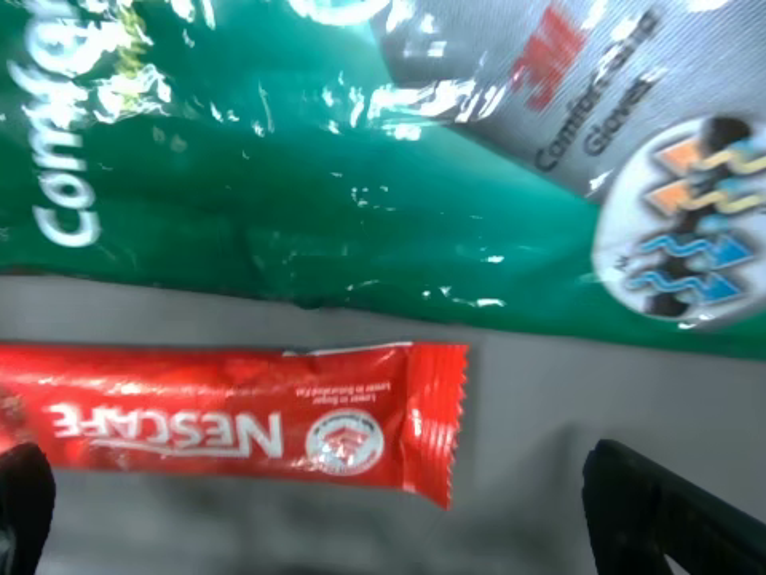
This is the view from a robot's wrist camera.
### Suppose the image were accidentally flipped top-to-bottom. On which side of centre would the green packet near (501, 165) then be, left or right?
right

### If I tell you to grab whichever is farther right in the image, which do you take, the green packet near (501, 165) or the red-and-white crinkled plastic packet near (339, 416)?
the green packet

